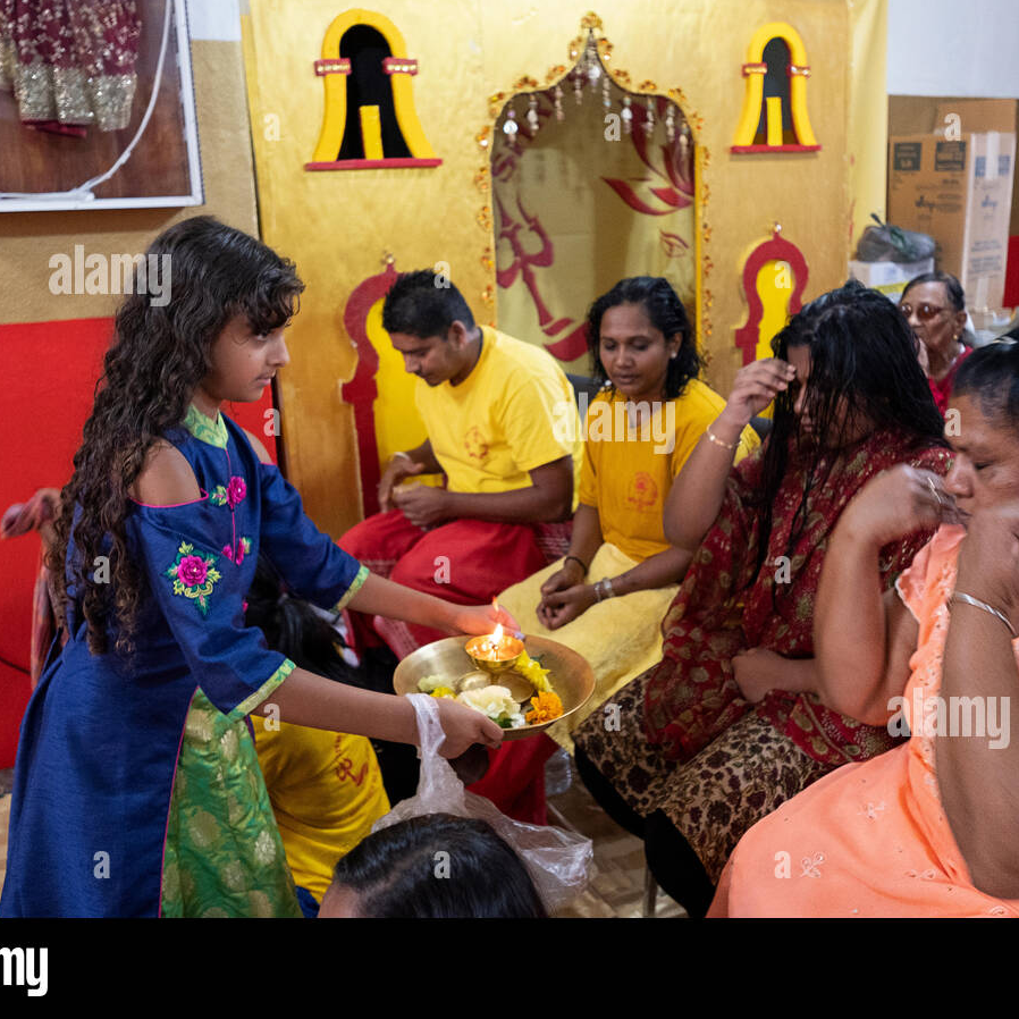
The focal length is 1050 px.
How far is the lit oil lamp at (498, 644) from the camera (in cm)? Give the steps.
Edges: (513, 618), (479, 668)
Actual size ≈ 12.8 cm
Size in pixels = √((513 - 479)² + (668 - 618)²) = 60 px
Distance = focal length × actual size / size in pixels = 1050 × 12.8 / 60 = 224.0 cm
